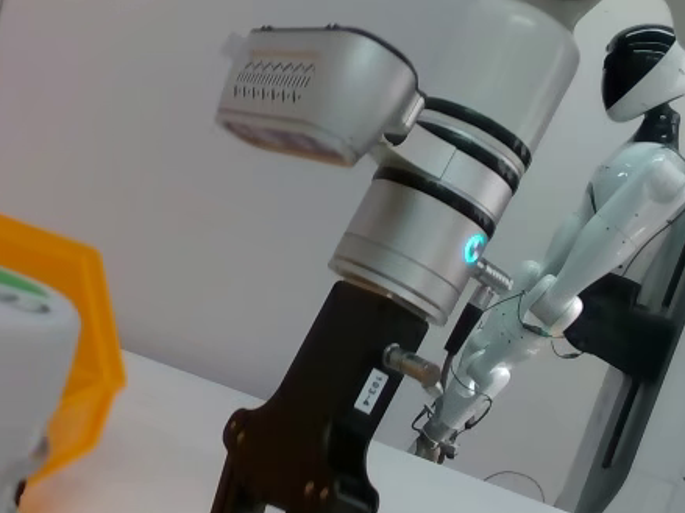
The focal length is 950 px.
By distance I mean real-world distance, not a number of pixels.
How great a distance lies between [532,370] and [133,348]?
1.839m

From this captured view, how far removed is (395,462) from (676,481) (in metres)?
1.409

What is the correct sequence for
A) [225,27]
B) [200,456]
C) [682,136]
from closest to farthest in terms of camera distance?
[200,456]
[225,27]
[682,136]

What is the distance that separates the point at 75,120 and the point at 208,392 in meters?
0.255

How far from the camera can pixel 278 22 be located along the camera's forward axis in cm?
77.1

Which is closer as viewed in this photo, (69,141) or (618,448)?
(69,141)

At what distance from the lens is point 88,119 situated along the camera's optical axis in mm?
793

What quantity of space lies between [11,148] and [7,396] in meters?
0.741

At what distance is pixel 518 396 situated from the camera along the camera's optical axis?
2.508m

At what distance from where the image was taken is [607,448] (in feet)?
6.577

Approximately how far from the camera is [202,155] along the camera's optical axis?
78.6cm

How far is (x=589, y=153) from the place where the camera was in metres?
2.569

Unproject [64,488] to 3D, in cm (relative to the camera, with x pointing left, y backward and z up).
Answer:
(14.0, -48.6, -11.8)

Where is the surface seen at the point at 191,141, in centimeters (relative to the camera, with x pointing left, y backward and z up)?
(12.4, -78.6, 9.5)

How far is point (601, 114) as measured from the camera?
255.4cm

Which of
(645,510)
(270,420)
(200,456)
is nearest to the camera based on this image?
(270,420)

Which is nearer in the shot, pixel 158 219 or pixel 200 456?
pixel 200 456

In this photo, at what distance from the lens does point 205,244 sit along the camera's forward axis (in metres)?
0.792

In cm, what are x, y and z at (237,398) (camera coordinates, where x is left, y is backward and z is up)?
(8.1, -73.6, -11.0)

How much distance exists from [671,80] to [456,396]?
0.803 m

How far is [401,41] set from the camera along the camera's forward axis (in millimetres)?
764

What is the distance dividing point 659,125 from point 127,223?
151.2 cm

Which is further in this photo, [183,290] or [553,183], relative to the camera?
[553,183]
